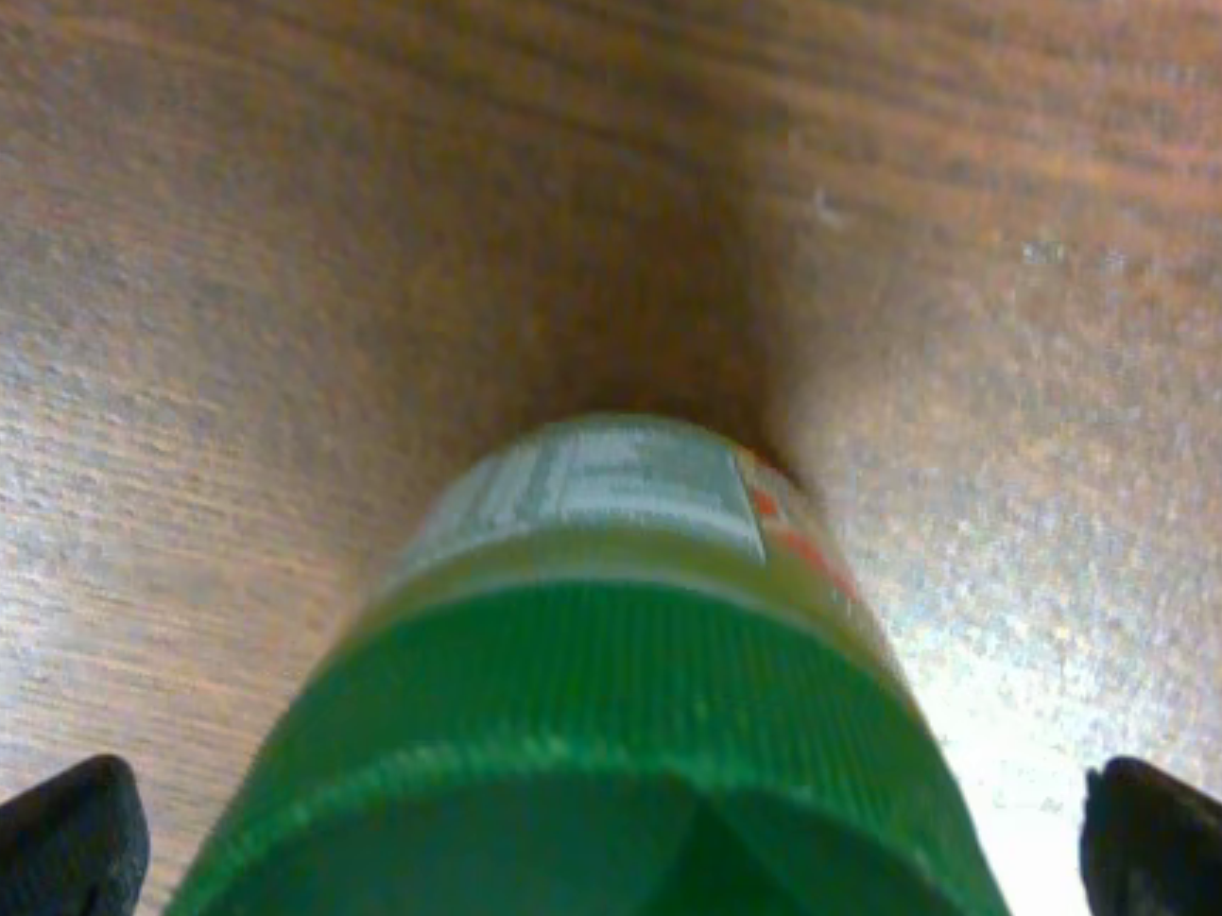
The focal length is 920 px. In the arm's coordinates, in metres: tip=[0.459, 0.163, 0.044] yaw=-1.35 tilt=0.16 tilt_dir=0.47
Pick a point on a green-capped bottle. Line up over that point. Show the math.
Green-capped bottle: at (593, 676)
Spot straight below the gripper: (612, 609)
Offset right in the image ~ 0.001 m
Offset up in the image ~ 0.027 m (measured in the arm's xy plane; from this camera angle, the point appears below the landing spot)
Image right, in the arm's axes = (cos(yaw), sin(yaw)) = (cos(-1.35), sin(-1.35)) = (0.219, -0.976)
Image up, in the arm's axes = (-sin(yaw), cos(yaw)) = (0.976, 0.219)
Move = offset right * image right + offset up * image up = 0.001 * (0.219, -0.976) + 0.027 * (0.976, 0.219) = (0.027, 0.005) m
New position = tip + move = (0.459, 0.163) + (0.027, 0.005) = (0.486, 0.168) m
Length of the move = sqrt(0.027**2 + 0.005**2) = 0.027 m
Lined up to begin with (within 0.02 m)? 0.027 >= 0.02, so no
